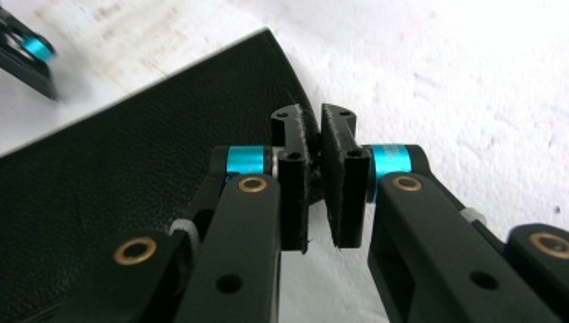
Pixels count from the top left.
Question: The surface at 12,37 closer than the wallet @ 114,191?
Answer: no

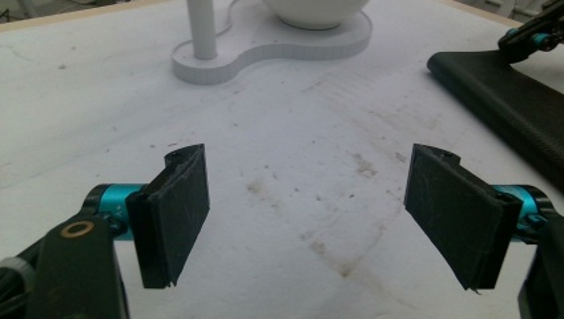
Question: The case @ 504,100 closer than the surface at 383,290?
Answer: no

